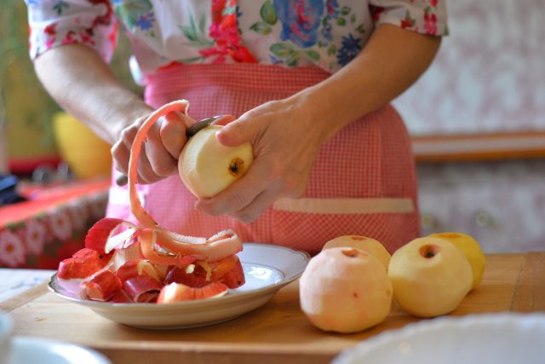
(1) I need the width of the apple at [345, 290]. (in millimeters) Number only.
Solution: 75
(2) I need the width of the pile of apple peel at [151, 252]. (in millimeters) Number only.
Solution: 160
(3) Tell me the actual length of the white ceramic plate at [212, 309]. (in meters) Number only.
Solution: 0.207
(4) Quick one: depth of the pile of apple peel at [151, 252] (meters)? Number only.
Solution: 1.007
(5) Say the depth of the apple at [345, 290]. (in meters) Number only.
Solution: 0.908
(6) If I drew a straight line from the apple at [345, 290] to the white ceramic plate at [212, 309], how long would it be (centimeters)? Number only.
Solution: 11.4
